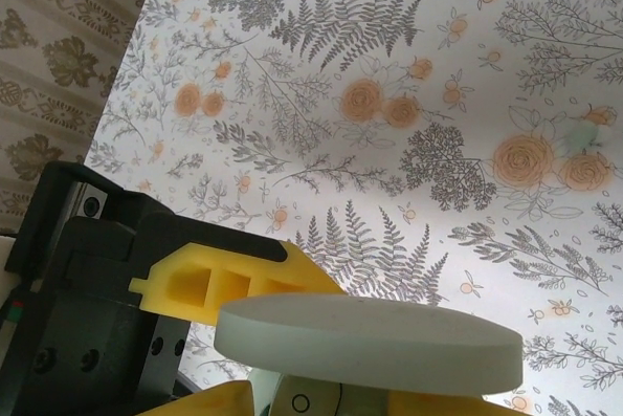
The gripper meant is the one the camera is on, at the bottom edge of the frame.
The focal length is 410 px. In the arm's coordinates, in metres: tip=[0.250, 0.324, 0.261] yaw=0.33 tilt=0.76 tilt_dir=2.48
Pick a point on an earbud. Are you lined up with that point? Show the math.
Earbud: pixel (302, 415)
Going straight down, the gripper lands at: (320, 397)
Gap right in the picture ≈ -0.004 m
Gap up in the picture ≈ -0.004 m
Picture right, in the arm's axes = (cos(yaw), sin(yaw)) = (cos(0.33), sin(0.33)) = (0.946, 0.324)
Picture up, in the arm's axes = (-sin(yaw), cos(yaw)) = (-0.324, 0.946)
Move = gap right × picture right + gap up × picture up = -0.004 × (0.946, 0.324) + (-0.004) × (-0.324, 0.946) = (-0.002, -0.005) m
Target = tip + move = (0.250, 0.324) + (-0.002, -0.005) = (0.248, 0.319) m
Length of the move = √((-0.002)² + (-0.005)²) = 0.005 m
Lined up (within 0.02 m)? 0.005 < 0.02, so yes
